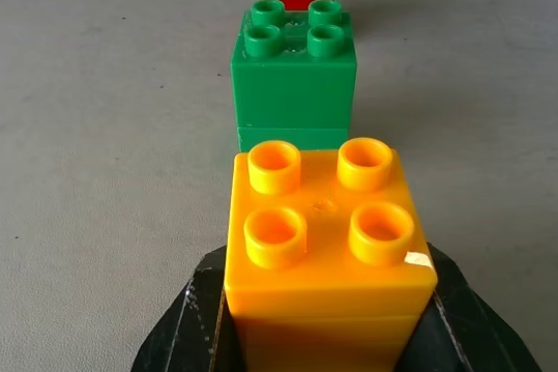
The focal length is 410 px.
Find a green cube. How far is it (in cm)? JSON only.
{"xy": [292, 79], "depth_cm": 10.4}
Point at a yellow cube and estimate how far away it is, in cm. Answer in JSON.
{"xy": [326, 265], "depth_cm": 6.5}
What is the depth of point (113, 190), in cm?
12.7
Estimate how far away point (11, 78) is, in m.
0.17
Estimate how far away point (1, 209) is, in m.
0.12
